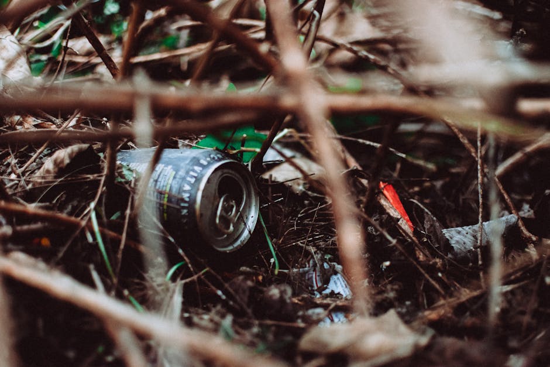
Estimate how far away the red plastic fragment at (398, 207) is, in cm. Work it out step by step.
Opposite edges: (381, 181), (413, 230)
Actual size ≈ 3.9 cm
Size in the image = √((413 - 381)² + (230 - 181)²) = 59 px
Focal length ≈ 810 px
Depth = focal length · actual size / size in the image = 810 · 3.9 / 59 = 53.5 cm
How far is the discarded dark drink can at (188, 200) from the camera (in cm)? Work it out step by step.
Opposite edges: (117, 153), (255, 227)
Actual size ≈ 9.3 cm
Size in the image = √((255 - 117)² + (227 - 153)²) = 157 px
Depth = focal length · actual size / size in the image = 810 · 9.3 / 157 = 48.0 cm
